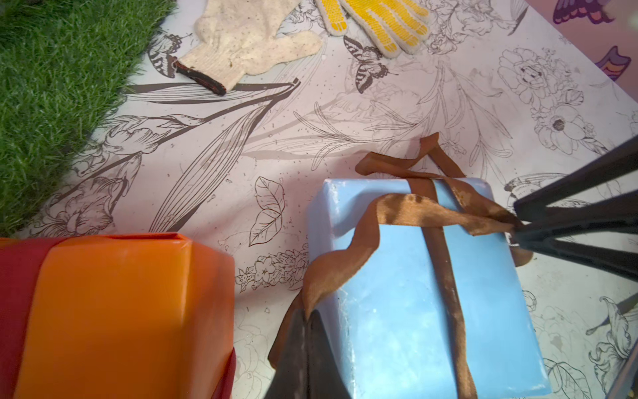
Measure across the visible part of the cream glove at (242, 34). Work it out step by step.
Physical size: about 15.6 cm
Endpoints: (175, 65), (287, 15)
Size in the image = sqrt((287 - 175)^2 + (65 - 15)^2) = 123 px
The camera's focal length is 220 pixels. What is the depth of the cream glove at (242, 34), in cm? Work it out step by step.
Distance = focal length * physical size / size in the image = 220 * 15.6 / 123 = 27.9 cm
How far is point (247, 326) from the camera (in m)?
0.19
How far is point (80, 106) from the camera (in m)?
0.22
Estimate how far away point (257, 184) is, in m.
0.23
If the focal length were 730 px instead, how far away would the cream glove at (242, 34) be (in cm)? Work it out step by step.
Distance = focal length * physical size / size in the image = 730 * 15.6 / 123 = 92.6 cm
